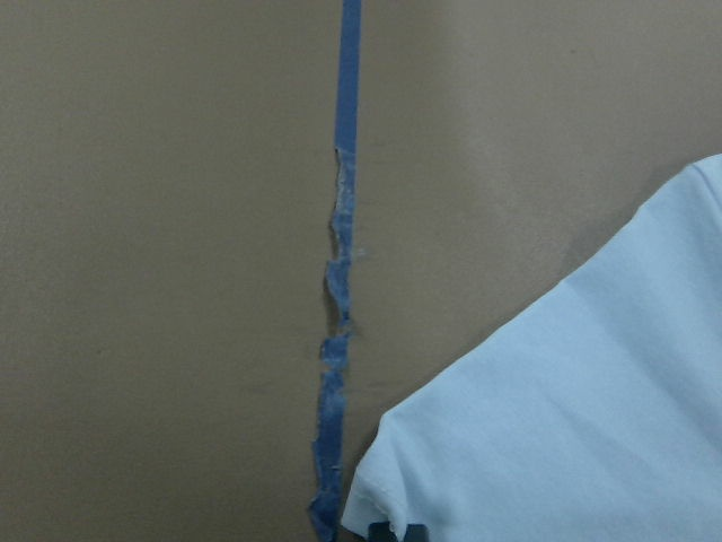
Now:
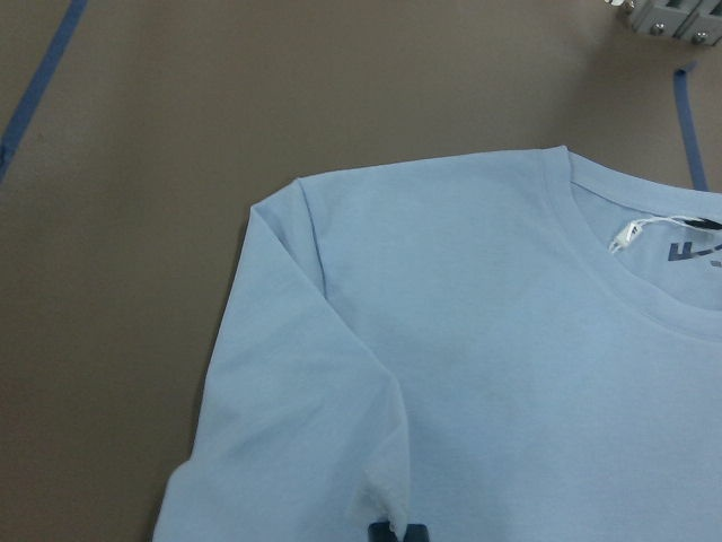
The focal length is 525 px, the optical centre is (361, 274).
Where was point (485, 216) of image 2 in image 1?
out of view
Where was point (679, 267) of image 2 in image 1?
out of view
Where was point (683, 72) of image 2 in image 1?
out of view
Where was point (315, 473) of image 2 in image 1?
out of view
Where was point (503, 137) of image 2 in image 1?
out of view
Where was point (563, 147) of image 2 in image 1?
out of view
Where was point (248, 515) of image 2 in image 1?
out of view
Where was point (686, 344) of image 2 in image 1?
out of view
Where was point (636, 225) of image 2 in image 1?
out of view
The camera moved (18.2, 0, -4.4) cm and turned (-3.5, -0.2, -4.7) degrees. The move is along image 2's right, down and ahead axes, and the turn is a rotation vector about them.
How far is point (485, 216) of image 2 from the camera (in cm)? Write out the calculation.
Match in image 1: out of view, so can't triangulate
Depth ≈ 29.5 cm
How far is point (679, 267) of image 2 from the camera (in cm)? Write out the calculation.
Match in image 1: out of view, so can't triangulate
Depth ≈ 29.9 cm
